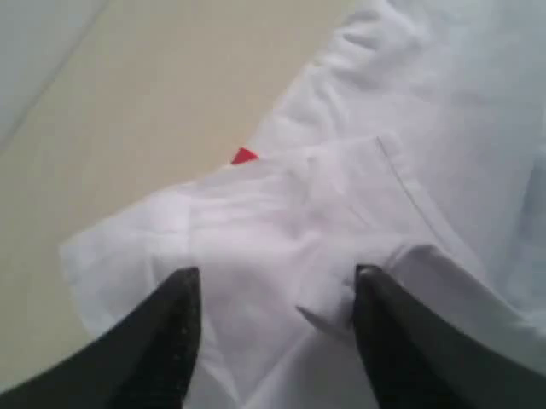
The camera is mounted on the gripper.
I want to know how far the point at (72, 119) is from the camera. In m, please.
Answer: 0.365 m
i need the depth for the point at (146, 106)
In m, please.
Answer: 0.328 m
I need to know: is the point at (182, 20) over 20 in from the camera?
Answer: no
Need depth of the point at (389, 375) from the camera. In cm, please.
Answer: 9.1 cm
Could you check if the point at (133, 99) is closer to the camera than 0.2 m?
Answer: no
